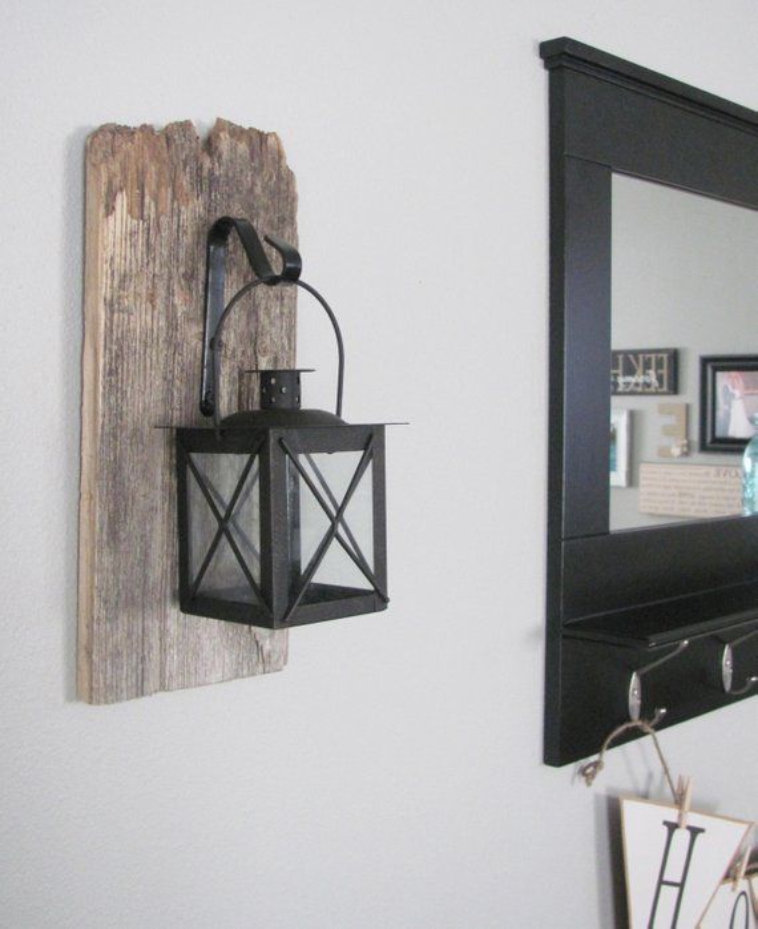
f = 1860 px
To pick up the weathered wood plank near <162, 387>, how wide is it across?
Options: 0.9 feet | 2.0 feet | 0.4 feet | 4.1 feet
0.4 feet
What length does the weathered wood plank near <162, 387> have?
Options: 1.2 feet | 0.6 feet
1.2 feet
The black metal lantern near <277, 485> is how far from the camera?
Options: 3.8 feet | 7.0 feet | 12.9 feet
3.8 feet
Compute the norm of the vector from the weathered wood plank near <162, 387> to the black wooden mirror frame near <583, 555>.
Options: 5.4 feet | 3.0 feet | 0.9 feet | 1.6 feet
1.6 feet
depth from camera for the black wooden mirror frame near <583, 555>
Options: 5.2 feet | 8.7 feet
5.2 feet
